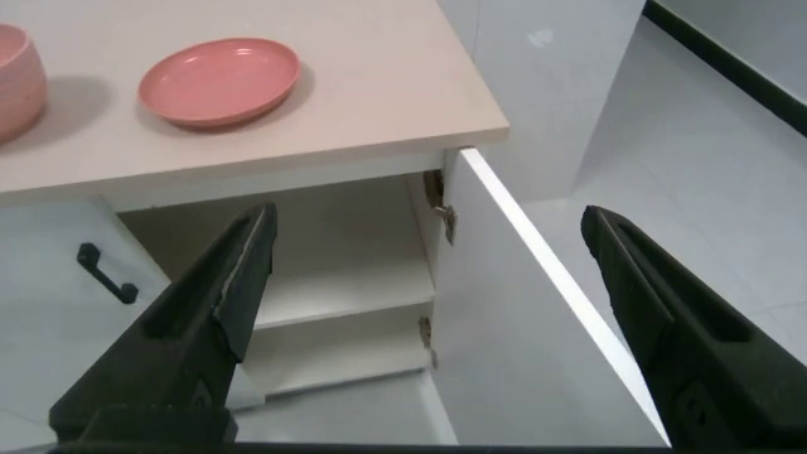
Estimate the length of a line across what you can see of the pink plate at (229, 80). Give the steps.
Real span ≈ 17.1 cm
Opposite edges: (140, 96), (300, 69)
Apparent span = √((300 − 140)² + (96 − 69)²) = 162 px
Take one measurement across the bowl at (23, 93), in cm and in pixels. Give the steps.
Real span ≈ 10.1 cm
Opposite edges: (23, 30), (23, 131)
Apparent span = 131 − 30 = 101 px
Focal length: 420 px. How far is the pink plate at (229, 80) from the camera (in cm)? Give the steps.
Depth = focal length × real span / apparent span = 420 × 17.1 / 162 = 44.3 cm
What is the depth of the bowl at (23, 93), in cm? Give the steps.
Depth = focal length × real span / apparent span = 420 × 10.1 / 101 = 42.0 cm
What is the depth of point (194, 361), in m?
0.08
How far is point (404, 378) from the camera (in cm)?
102.3
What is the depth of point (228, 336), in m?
0.09
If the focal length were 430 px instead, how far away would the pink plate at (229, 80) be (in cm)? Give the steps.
Depth = focal length × real span / apparent span = 430 × 17.1 / 162 = 45.4 cm
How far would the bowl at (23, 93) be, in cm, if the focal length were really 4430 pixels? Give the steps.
Depth = focal length × real span / apparent span = 4430 × 10.1 / 101 = 443.0 cm
